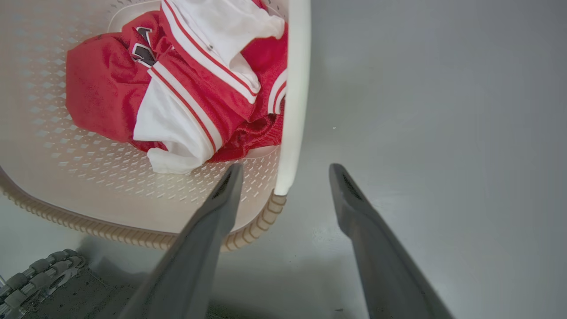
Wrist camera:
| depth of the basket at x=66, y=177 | 23cm |
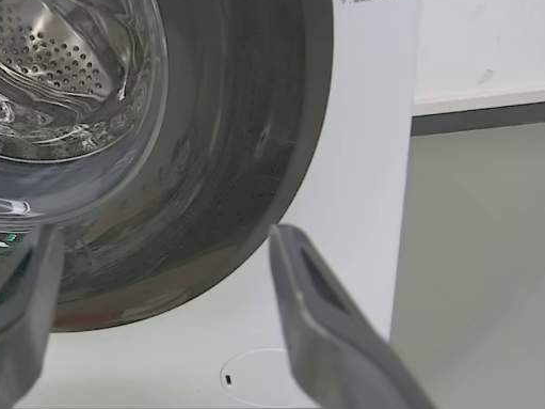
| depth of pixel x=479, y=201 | 94cm |
